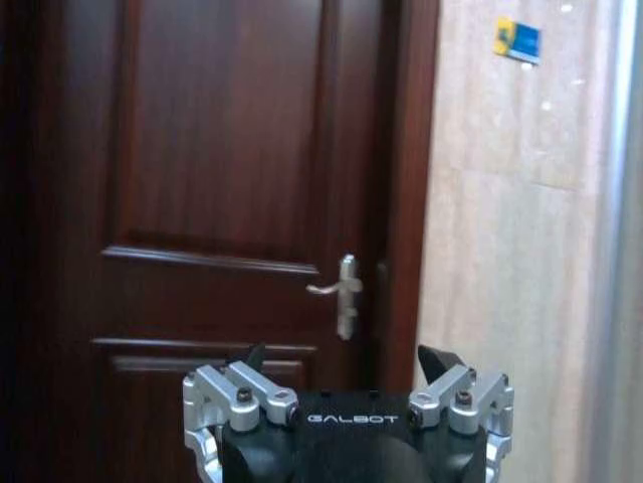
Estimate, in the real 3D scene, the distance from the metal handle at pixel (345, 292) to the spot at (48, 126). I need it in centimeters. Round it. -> Approximately 62 centimeters
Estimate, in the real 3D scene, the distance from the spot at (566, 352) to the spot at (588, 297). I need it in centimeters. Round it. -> Approximately 12 centimeters
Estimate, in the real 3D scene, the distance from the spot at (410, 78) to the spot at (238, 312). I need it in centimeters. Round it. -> Approximately 52 centimeters
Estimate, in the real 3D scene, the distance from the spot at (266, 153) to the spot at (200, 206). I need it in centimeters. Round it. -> Approximately 16 centimeters
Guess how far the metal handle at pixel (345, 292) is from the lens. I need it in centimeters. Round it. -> Approximately 74 centimeters
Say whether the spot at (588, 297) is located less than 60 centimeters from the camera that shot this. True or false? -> False
